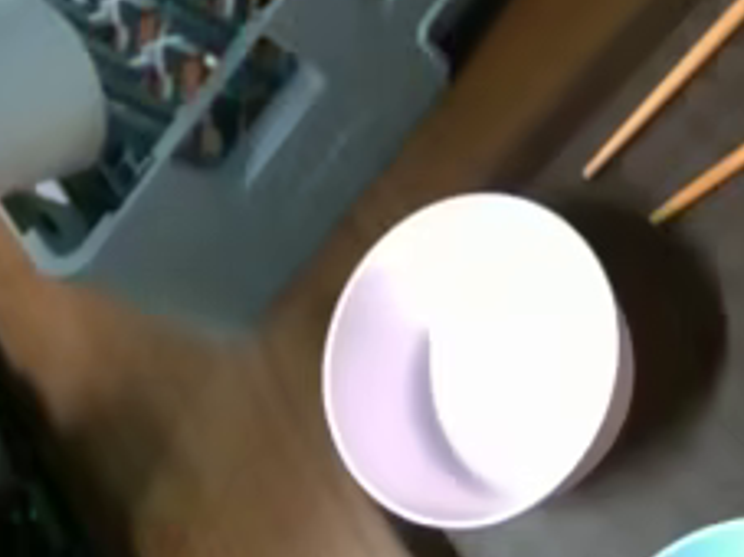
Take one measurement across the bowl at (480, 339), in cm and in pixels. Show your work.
Actual size ~ 11.5 cm
Edges: (402, 224), (540, 499)
Size in the image = sqrt((540 - 402)**2 + (499 - 224)**2) = 308 px
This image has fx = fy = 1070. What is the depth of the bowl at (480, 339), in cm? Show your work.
Distance = focal length * actual size / size in the image = 1070 * 11.5 / 308 = 40.0 cm
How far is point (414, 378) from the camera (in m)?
0.430
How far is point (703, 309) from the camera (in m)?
0.385
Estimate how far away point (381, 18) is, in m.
0.433
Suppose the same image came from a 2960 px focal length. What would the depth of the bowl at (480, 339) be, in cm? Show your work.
Distance = focal length * actual size / size in the image = 2960 * 11.5 / 308 = 110.5 cm
